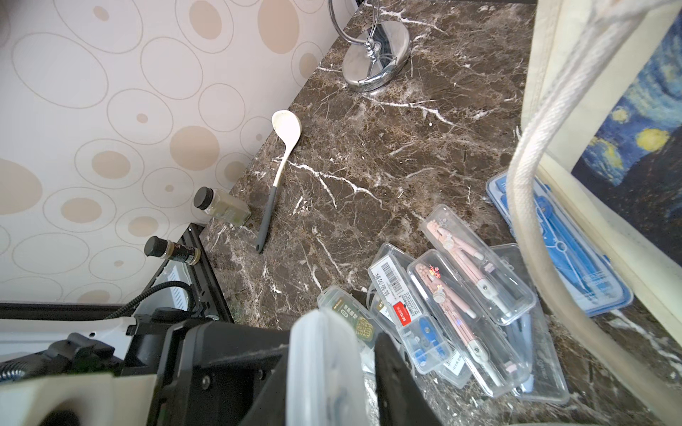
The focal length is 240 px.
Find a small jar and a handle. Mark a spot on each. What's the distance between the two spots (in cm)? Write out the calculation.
Small jar: pixel (218, 205), depth: about 47.5 cm
Handle: pixel (273, 191), depth: about 50.1 cm
Offset across the image: about 10.6 cm
Depth offset = 50.1 - 47.5 = 2.6 cm
Total distance = sqrt(offset across the image^2 + depth offset^2) = sqrt(10.6^2 + 2.6^2) = 10.9 cm
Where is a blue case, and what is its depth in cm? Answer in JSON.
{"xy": [600, 293], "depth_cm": 21.9}
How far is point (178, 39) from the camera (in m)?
0.458
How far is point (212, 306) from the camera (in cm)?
48.9
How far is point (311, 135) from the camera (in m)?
0.520
